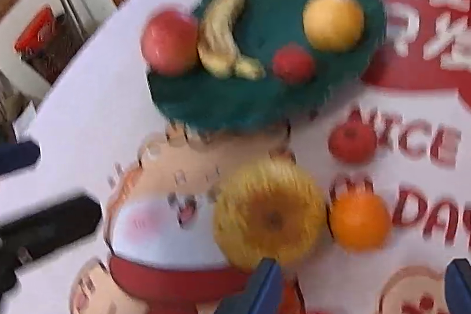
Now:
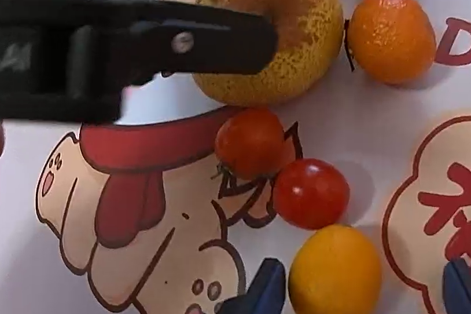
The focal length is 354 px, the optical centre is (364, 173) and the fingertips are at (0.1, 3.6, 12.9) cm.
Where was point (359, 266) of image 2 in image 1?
out of view
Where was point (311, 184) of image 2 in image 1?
out of view
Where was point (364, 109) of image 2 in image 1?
[343, 269]
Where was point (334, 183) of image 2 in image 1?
out of view
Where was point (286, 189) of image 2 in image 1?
out of view
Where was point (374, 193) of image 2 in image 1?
out of view
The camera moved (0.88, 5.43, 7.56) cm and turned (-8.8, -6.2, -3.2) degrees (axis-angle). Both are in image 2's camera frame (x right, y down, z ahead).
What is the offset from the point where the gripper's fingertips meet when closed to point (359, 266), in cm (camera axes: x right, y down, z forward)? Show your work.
Same point in image 1: out of view, so can't triangulate
Estimated depth ≈ 11.3 cm
Right of the camera = (x - centre x) · depth / focal length = (359 - 364) · 11.3 / 354 = -0.2 cm
Down from the camera = (y - centre y) · depth / focal length = (266 - 173) · 11.3 / 354 = 3.0 cm
From the fingertips = (right, down, depth) - fingertips = (-0.2, 3.0, 11.3) - (0.1, 3.6, 12.9) = (-0.3, -0.6, -1.6) cm
Would the fingertips close on that exact spot? maybe
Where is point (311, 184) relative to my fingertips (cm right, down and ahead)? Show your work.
Same point in image 1: out of view, so can't triangulate
Estimated depth ≈ 12.6 cm
Right of the camera = (x - centre x) · depth / focal length = (311 - 364) · 12.6 / 354 = -1.9 cm
Down from the camera = (y - centre y) · depth / focal length = (184 - 173) · 12.6 / 354 = 0.4 cm
From the fingertips = (right, down, depth) - fingertips = (-1.9, 0.4, 12.6) - (0.1, 3.6, 12.9) = (-2.0, -3.2, -0.3) cm
Would the fingertips close on that exact spot? no
